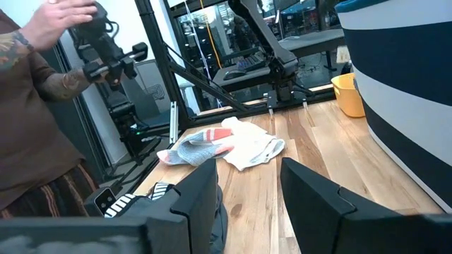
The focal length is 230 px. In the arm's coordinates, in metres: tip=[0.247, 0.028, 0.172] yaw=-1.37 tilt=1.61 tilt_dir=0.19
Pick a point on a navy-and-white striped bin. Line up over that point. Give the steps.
Navy-and-white striped bin: at (397, 30)
Spot straight below the gripper: below the image
Gap right in the image ≈ 0.147 m
Gap up in the image ≈ 0.117 m
Image right, in the arm's axes = (cos(yaw), sin(yaw)) = (cos(-1.37), sin(-1.37)) = (0.199, -0.980)
Image up, in the arm's axes = (-sin(yaw), cos(yaw)) = (0.980, 0.199)
Move = gap right × image right + gap up × image up = 0.147 × (0.199, -0.980) + 0.117 × (0.980, 0.199) = (0.144, -0.121) m
Target = tip + move = (0.247, 0.028) + (0.144, -0.121) = (0.391, -0.093) m
Distance to move = √(0.144² + (-0.121)²) = 0.188 m
Lined up already (within 0.02 m)? 0.188 ≥ 0.02, so no
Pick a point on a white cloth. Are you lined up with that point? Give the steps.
White cloth: at (258, 145)
Spot straight below the gripper: below the image
Gap right in the image ≈ 0.006 m
Gap up in the image ≈ 0.371 m
Image right, in the arm's axes = (cos(yaw), sin(yaw)) = (cos(-1.37), sin(-1.37)) = (0.199, -0.980)
Image up, in the arm's axes = (-sin(yaw), cos(yaw)) = (0.980, 0.199)
Move = gap right × image right + gap up × image up = 0.006 × (0.199, -0.980) + 0.371 × (0.980, 0.199) = (0.365, 0.068) m
Target = tip + move = (0.247, 0.028) + (0.365, 0.068) = (0.612, 0.096) m
Distance to move = √(0.365² + 0.068²) = 0.371 m
Lined up (within 0.02 m)? 0.371 ≥ 0.02, so no
